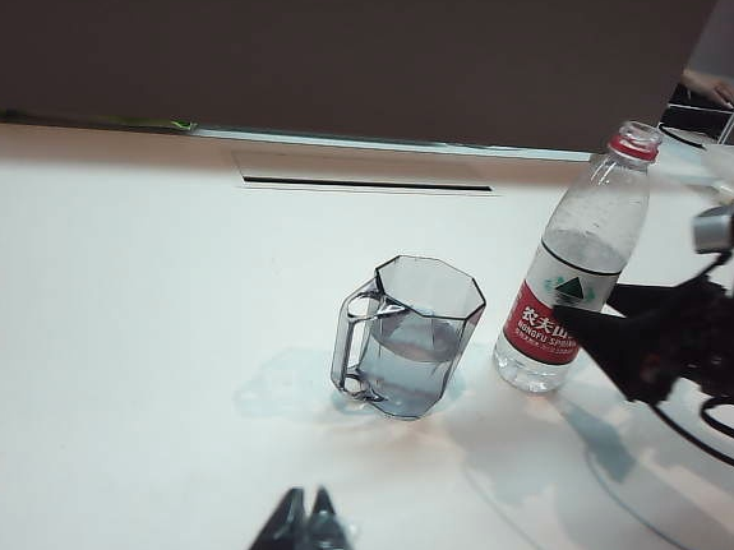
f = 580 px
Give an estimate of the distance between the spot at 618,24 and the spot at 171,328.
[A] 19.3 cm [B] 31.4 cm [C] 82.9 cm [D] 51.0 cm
C
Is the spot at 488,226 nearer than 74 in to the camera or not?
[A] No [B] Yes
B
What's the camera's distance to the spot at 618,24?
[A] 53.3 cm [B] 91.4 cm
B
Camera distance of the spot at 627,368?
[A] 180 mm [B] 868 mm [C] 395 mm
C
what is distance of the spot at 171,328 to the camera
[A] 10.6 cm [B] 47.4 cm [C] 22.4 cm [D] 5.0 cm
B
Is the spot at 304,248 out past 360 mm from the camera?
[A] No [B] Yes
B
